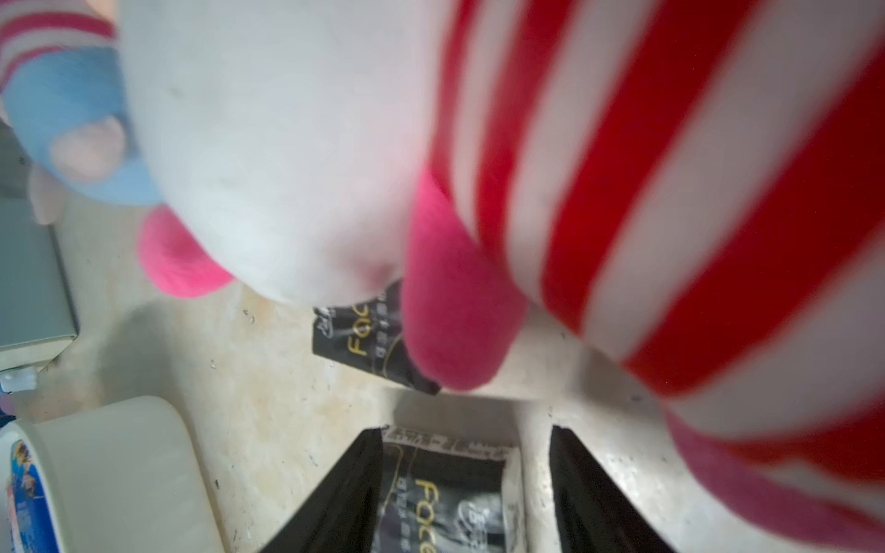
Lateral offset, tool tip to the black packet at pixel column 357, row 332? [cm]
Left 3.7 cm.
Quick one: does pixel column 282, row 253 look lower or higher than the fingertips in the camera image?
Higher.
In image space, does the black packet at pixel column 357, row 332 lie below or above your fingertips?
Above.
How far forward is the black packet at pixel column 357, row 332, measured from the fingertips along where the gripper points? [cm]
3.4 cm.
